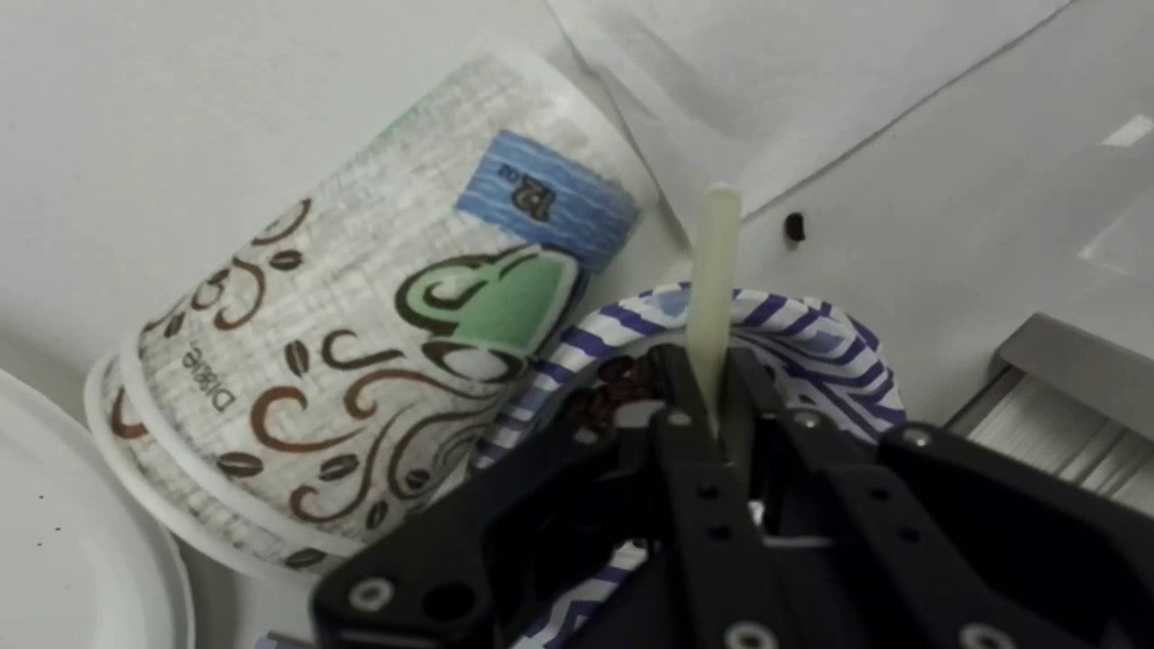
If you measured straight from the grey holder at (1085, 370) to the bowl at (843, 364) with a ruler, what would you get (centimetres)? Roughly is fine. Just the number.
10

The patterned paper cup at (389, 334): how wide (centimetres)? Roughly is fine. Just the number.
7

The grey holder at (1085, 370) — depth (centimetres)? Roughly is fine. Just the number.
24

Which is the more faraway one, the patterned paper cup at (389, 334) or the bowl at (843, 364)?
bowl

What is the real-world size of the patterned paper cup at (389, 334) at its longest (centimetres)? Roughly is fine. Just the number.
11

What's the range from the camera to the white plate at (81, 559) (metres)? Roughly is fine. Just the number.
0.22

